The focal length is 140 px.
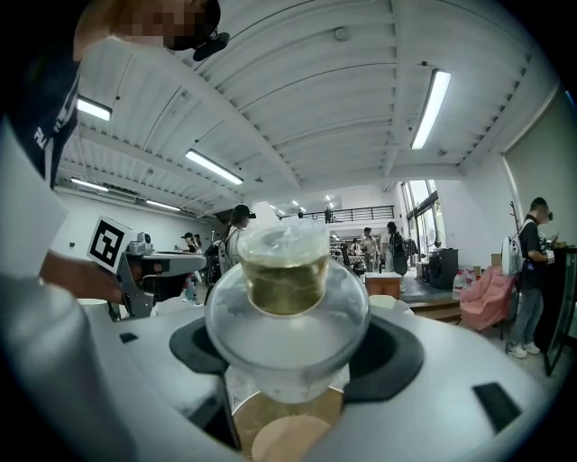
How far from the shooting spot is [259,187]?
358.8 cm

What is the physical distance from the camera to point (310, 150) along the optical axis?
7.127ft

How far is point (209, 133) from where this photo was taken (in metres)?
1.64

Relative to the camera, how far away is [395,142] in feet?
5.05

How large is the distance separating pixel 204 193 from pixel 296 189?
2.86 m

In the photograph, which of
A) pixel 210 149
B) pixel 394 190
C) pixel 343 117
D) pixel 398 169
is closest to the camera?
pixel 343 117

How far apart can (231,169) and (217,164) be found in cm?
66.6

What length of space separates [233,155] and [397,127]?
8.935ft

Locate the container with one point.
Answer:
[287,302]

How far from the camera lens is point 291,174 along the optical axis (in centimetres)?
274.7

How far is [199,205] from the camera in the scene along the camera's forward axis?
14.468 ft

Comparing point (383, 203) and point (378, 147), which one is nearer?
point (378, 147)

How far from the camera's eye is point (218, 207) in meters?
4.38

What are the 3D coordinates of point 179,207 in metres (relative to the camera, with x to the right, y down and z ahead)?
(-4.041, -0.895, 4.099)

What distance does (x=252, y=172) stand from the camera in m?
2.88

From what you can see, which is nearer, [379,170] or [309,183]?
[379,170]

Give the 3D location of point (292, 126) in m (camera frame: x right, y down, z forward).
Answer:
(0.022, -1.530, 1.676)

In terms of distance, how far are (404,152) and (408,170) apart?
0.55 metres
